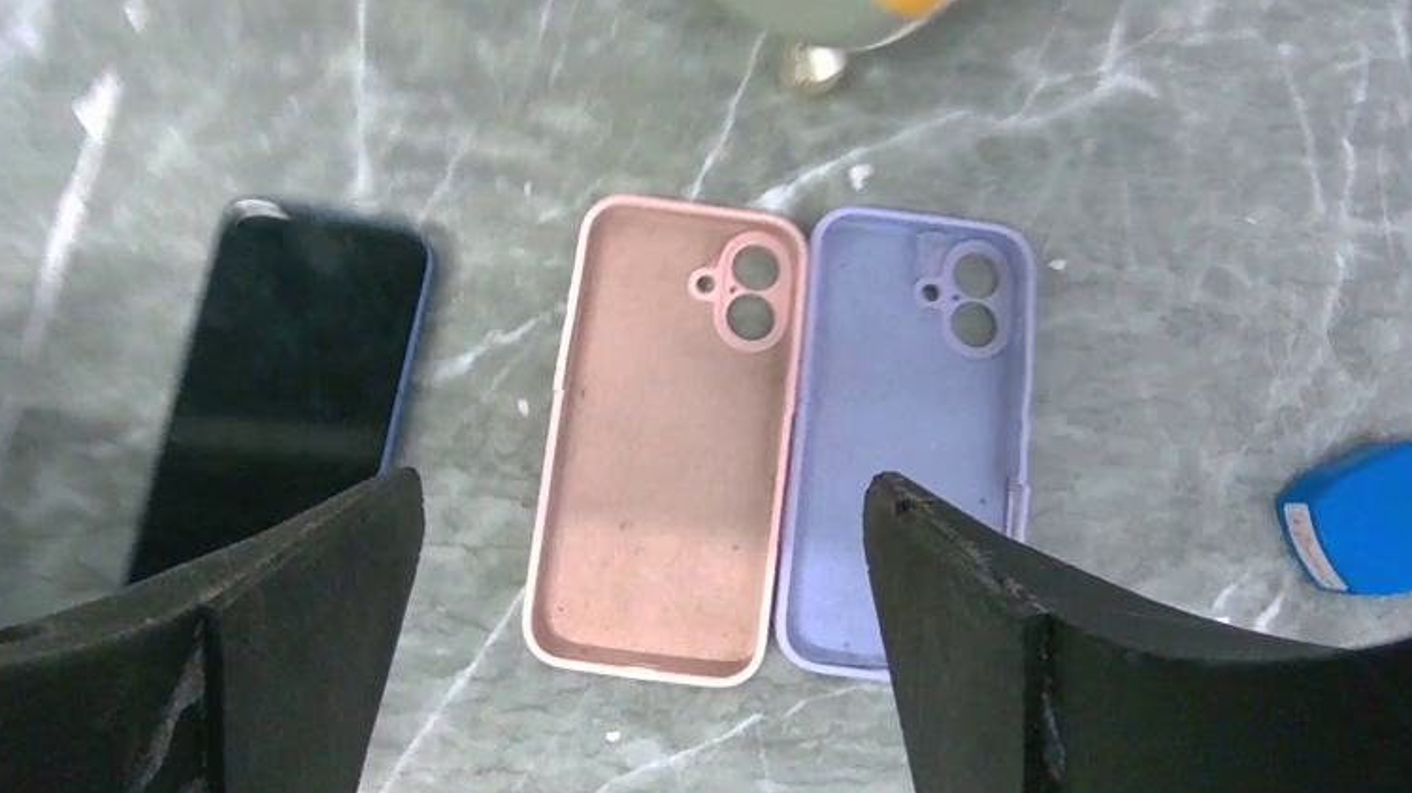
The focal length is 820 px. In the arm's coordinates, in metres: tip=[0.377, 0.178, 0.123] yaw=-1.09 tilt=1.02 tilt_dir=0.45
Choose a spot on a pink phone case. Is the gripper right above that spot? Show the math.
Pink phone case: pixel (651, 577)
Spot straight below the gripper: (642, 498)
Gap right in the picture ≈ 0.003 m
Gap up in the picture ≈ -0.025 m
Picture right, in the arm's axes = (cos(yaw), sin(yaw)) = (cos(-1.09), sin(-1.09)) = (0.462, -0.887)
Picture up, in the arm's axes = (-sin(yaw), cos(yaw)) = (0.887, 0.462)
Move = gap right × picture right + gap up × picture up = 0.003 × (0.462, -0.887) + (-0.025) × (0.887, 0.462) = (-0.021, -0.014) m
New position = tip + move = (0.377, 0.178) + (-0.021, -0.014) = (0.356, 0.164) m
Length of the move = √((-0.021)² + (-0.014)²) = 0.025 m
Lined up (within 0.02 m)? 0.025 ≥ 0.02, so no
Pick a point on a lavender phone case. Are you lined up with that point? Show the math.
Lavender phone case: pixel (911, 394)
Spot straight below the gripper: (642, 498)
Gap right in the picture ≈ 0.090 m
Gap up in the picture ≈ 0.033 m
Picture right, in the arm's axes = (cos(yaw), sin(yaw)) = (cos(-1.09), sin(-1.09)) = (0.462, -0.887)
Picture up, in the arm's axes = (-sin(yaw), cos(yaw)) = (0.887, 0.462)
Move = gap right × picture right + gap up × picture up = 0.090 × (0.462, -0.887) + 0.033 × (0.887, 0.462) = (0.071, -0.065) m
New position = tip + move = (0.377, 0.178) + (0.071, -0.065) = (0.448, 0.113) m
Length of the move = √(0.071² + (-0.065)²) = 0.096 m
Lined up (within 0.02 m)? 0.096 ≥ 0.02, so no
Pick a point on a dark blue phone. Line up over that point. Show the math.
Dark blue phone: pixel (317, 285)
Spot straight below the gripper: (642, 498)
Gap right in the picture ≈ -0.105 m
Gap up in the picture ≈ 0.067 m
Picture right, in the arm's axes = (cos(yaw), sin(yaw)) = (cos(-1.09), sin(-1.09)) = (0.462, -0.887)
Picture up, in the arm's axes = (-sin(yaw), cos(yaw)) = (0.887, 0.462)
Move = gap right × picture right + gap up × picture up = -0.105 × (0.462, -0.887) + 0.067 × (0.887, 0.462) = (0.011, 0.124) m
New position = tip + move = (0.377, 0.178) + (0.011, 0.124) = (0.388, 0.302) m
Length of the move = √(0.011² + 0.124²) = 0.124 m
Lined up before moving (within 0.02 m)? 0.124 ≥ 0.02, so no
